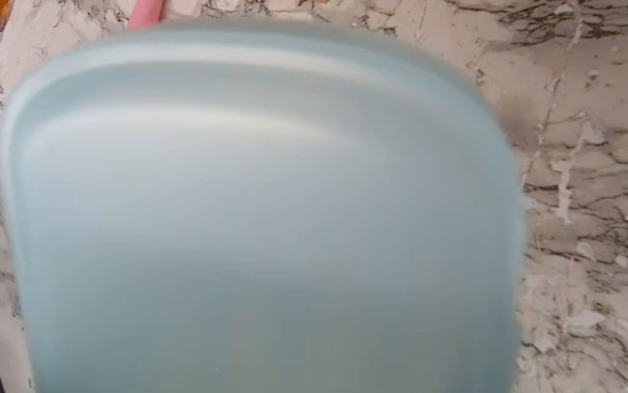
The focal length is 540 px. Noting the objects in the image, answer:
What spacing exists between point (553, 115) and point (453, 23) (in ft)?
0.229

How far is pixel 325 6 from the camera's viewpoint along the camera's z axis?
34.4cm

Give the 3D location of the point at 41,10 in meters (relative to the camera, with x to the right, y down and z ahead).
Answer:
(-0.271, -0.172, 0.492)

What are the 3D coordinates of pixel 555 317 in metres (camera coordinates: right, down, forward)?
(0.105, 0.048, 0.266)

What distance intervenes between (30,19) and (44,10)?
24 millimetres

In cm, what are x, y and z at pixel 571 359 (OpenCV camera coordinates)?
(10.9, 6.4, 26.1)

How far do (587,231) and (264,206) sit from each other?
23.1 cm

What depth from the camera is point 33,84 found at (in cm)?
7.1

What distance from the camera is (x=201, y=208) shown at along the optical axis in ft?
0.238

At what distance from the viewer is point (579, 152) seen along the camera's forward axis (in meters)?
0.270

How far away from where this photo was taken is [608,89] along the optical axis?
0.268m

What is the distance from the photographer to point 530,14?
0.288 meters

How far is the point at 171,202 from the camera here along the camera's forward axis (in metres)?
0.073

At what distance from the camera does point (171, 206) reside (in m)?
0.073

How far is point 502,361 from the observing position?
81 millimetres
